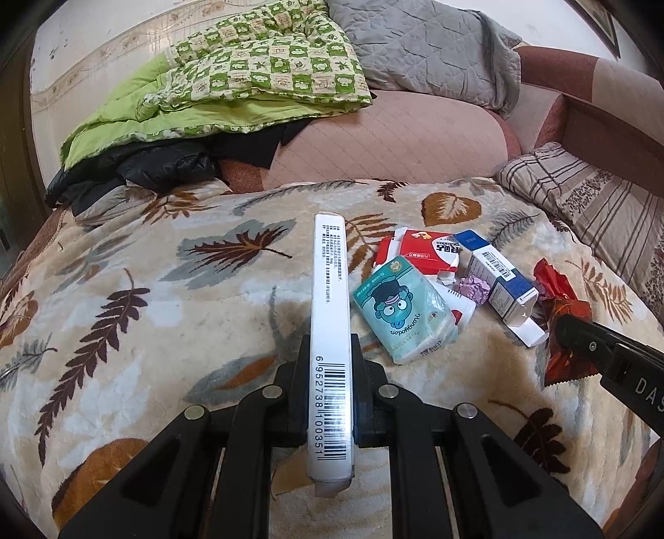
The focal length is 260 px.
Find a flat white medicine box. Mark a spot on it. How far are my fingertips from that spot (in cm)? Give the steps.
Where the fingertips would meet: pixel (330, 342), depth: about 13.1 cm
Flat white medicine box: pixel (329, 331), depth: about 8.6 cm
Forward = object depth - fingertip depth = 8.6 - 13.1 = -4.5 cm
Right of the fingertips: about 0.0 cm
Down from the fingertips: about -1.6 cm
Distance = sqrt(forward^2 + right^2 + down^2) = sqrt((-4.5)^2 + 0.0^2 + (-1.6)^2) = 4.8 cm
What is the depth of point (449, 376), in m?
0.16
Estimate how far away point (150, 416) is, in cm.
12.3
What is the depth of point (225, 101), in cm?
35.7
